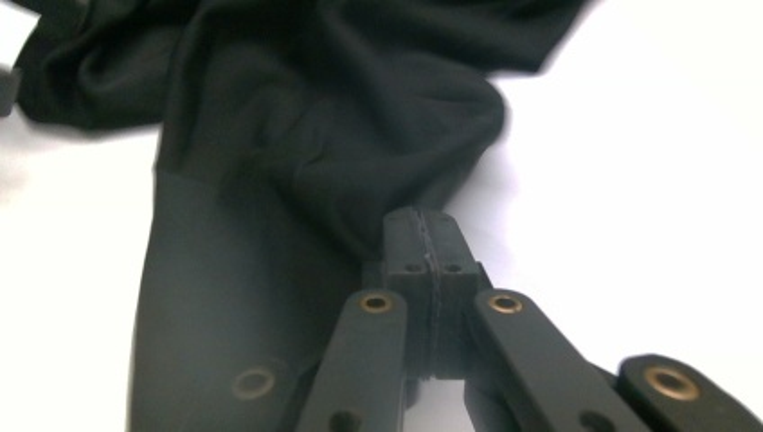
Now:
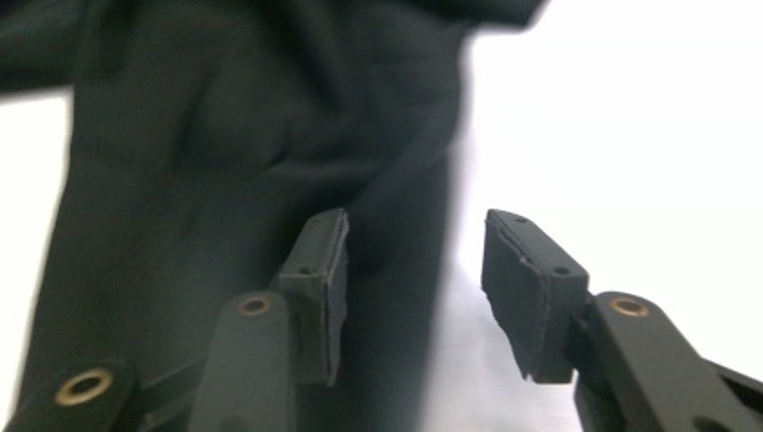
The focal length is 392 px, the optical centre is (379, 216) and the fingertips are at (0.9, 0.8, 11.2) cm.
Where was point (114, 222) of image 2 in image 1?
[196, 236]
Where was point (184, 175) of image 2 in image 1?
[248, 188]
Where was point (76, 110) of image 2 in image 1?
[164, 141]
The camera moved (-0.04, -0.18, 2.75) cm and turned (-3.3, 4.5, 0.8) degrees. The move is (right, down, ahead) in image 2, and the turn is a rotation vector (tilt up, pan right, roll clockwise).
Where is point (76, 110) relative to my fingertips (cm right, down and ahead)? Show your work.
In image 1: (164, 141)
Lens distortion: small
With the camera's turn undone = (164, 141) rotated by (3.3, -4.5, -0.8) degrees = (118, 116)
Disparity in x = 118 - 76 = 42 px
Pixels from centre = 118 - 379 = -261 px
Depth = (focal length × move right - pixels from centre × move ahead) / disparity = (392 × (-0.04) - (-261) × 2.75) / 42 = (-15.68 - (-717.75)) / 42 = 702.07 / 42 = 16.7 cm
Right of the camera ≈ -13.1 cm
Down from the camera ≈ -4.6 cm
Offset = (right, down, depth) - fingertips = (-13.1, -4.6, 16.7) - (0.9, 0.8, 11.2) = (-14.0, -5.4, 5.5) cm
Between the fingers? no
